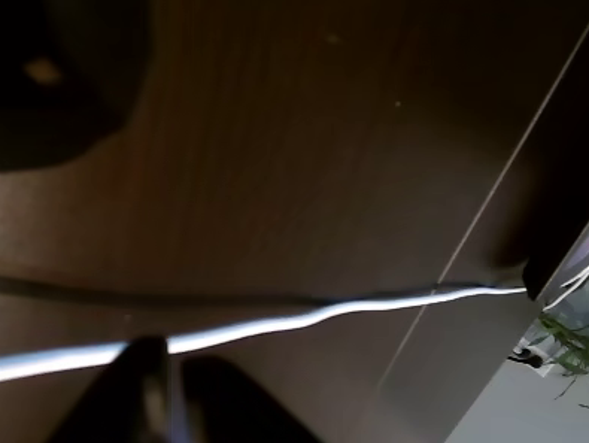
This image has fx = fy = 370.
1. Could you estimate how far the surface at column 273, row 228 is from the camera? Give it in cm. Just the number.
11.3
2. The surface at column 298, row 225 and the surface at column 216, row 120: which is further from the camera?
surface at column 298, row 225
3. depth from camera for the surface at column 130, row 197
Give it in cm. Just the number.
7.7
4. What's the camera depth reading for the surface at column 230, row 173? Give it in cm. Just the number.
9.2
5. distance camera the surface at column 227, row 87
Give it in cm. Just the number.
8.1
